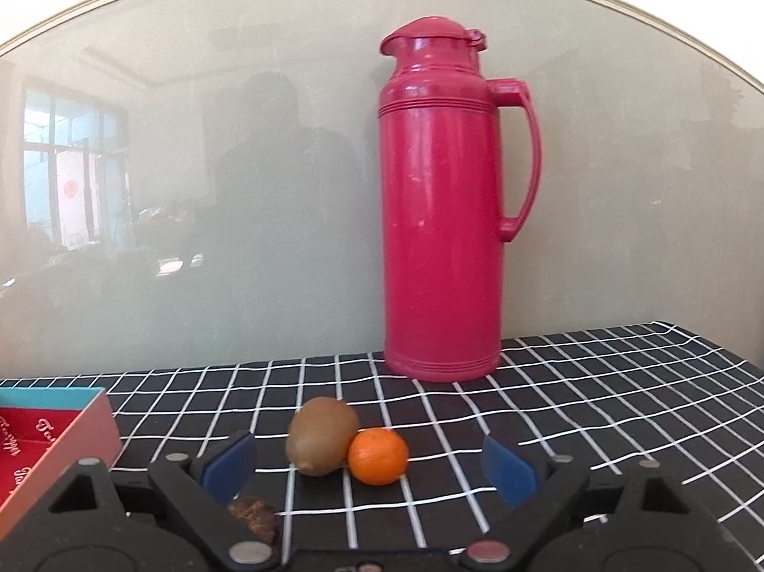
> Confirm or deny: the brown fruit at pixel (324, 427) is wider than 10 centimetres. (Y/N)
N.
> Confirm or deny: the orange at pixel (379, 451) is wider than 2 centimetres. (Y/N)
Y.
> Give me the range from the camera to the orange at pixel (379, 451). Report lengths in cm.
~25.1 centimetres.
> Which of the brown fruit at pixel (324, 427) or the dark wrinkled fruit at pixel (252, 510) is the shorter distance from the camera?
The dark wrinkled fruit.
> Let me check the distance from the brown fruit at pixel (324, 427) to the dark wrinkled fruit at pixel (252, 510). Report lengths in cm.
~7.9 centimetres.
